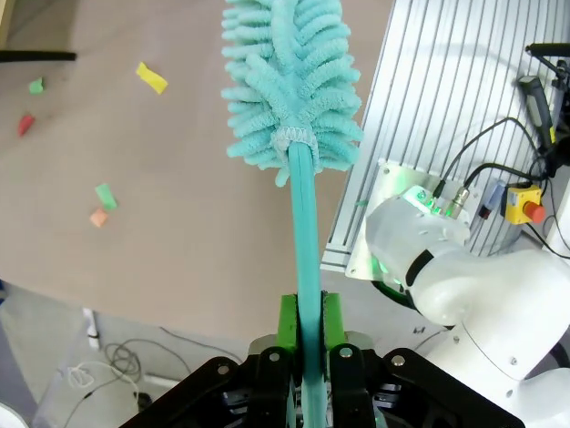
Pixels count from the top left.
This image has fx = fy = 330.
Depth reading at the spot at pixel [32, 37] (centimeters)?

about 32.3 cm

Depth reading at the spot at pixel [41, 203] (centimeters)?

about 41.4 cm

Depth reading at the spot at pixel [497, 63] (centimeters)?

about 50.4 cm

